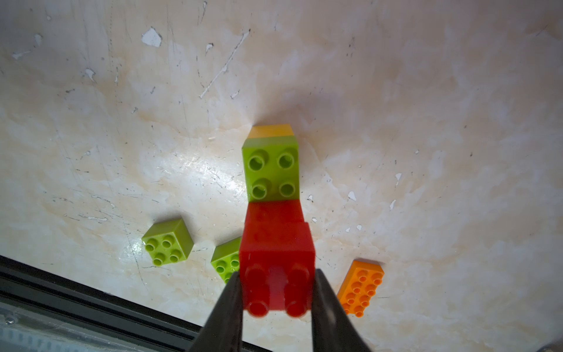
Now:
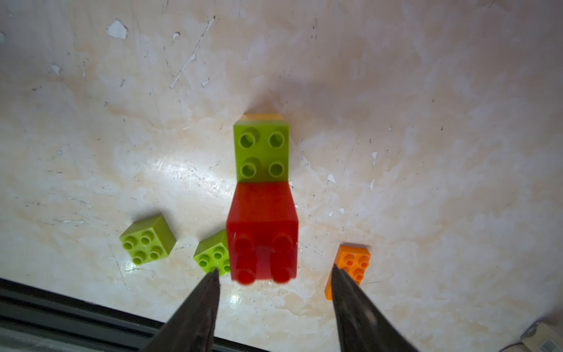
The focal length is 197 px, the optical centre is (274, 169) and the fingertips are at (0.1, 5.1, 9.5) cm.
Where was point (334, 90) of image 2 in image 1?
[364, 109]
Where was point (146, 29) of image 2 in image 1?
[180, 38]
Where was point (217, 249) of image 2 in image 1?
[234, 257]
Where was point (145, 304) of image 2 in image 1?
[159, 299]
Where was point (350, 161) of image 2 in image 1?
[373, 180]
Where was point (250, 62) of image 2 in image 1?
[282, 77]
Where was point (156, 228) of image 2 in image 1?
[176, 232]
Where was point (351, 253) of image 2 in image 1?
[365, 270]
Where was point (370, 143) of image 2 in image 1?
[395, 164]
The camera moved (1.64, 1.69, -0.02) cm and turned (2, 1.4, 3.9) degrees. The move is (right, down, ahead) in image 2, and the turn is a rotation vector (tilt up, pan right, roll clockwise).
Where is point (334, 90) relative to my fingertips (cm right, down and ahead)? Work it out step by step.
In image 1: (364, 109)
Lens distortion: small
Without the rotation = (364, 109) rotated by (-2, -1.4, -3.9) degrees = (353, 111)
Shift in y = 111 - 90 = 21 px
Pixels from centre = 111 - 169 = -58 px
Depth = (focal length * move down - pixels from centre * move ahead) / shift = (197 * 1.69 - (-58) * (-0.02)) / 21 = (332.93 - 1.16) / 21 = 331.77 / 21 = 15.8 cm
Right of the camera: about 4.8 cm
Down from the camera: about -5.9 cm
From the fingertips = (right, down, depth) - fingertips = (4.8, -5.9, 15.8) - (0.1, 5.1, 9.5) = (4.7, -11.0, 6.3) cm
If I closed now, would that point be between the fingertips? no
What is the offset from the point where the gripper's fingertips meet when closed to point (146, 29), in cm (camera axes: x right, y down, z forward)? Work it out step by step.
In image 1: (180, 38)
Lens distortion: small
Without the rotation = (180, 38) rotated by (-2, -1.4, -3.9) degrees = (168, 53)
Shift in y = 53 - 29 = 24 px
Pixels from centre = 53 - 169 = -116 px
Depth = (focal length * move down - pixels from centre * move ahead) / shift = (197 * 1.69 - (-116) * (-0.02)) / 24 = (332.93 - 2.32) / 24 = 330.61 / 24 = 13.8 cm
Right of the camera: about -9.0 cm
Down from the camera: about -9.2 cm
From the fingertips = (right, down, depth) - fingertips = (-9.0, -9.2, 13.8) - (0.1, 5.1, 9.5) = (-9.1, -14.3, 4.3) cm
If I closed now, would that point be between the fingertips? no
